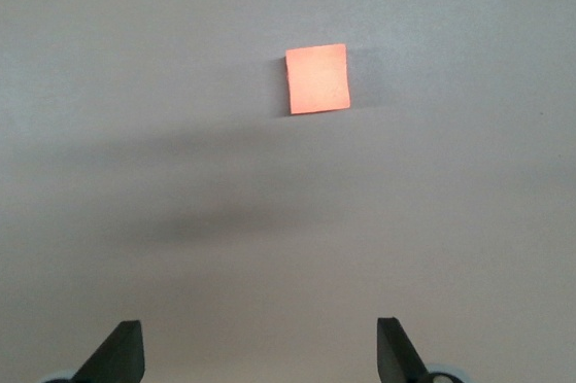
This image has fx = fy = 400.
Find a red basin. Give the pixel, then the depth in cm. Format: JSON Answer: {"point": null, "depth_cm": null}
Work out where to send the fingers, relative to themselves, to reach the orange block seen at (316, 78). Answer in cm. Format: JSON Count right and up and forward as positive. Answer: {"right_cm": 4.4, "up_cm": 13.5, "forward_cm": 26.5}
